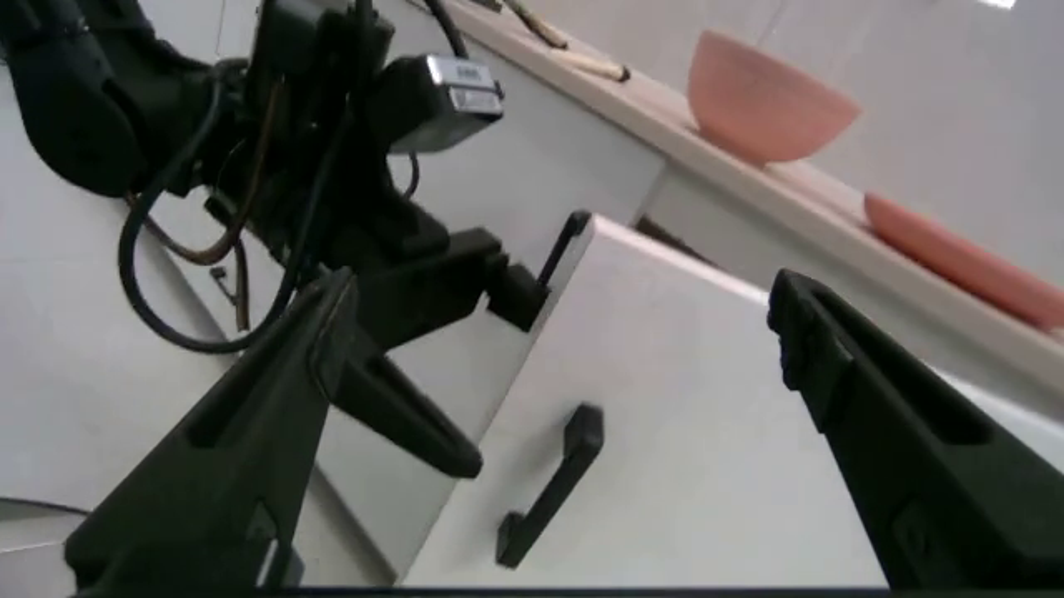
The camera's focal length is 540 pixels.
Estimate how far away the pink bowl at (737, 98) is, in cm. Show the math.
Real size ≈ 12.0 cm
Endpoints: (689, 74), (826, 142)
Size in the image = √((826 − 689)² + (142 − 74)²) = 153 px
Depth = focal length × real size ÷ size in the image = 540 × 12.0 ÷ 153 = 42.4 cm
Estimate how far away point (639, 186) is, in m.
0.43
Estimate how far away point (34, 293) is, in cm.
99.5
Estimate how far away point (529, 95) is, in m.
0.48
